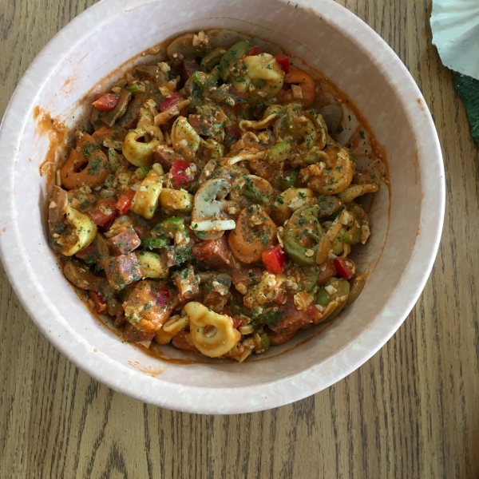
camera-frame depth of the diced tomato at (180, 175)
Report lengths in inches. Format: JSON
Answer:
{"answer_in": 15.2}
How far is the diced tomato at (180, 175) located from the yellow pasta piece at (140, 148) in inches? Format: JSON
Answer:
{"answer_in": 1.0}
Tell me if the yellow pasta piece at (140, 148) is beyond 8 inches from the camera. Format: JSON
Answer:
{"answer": true}
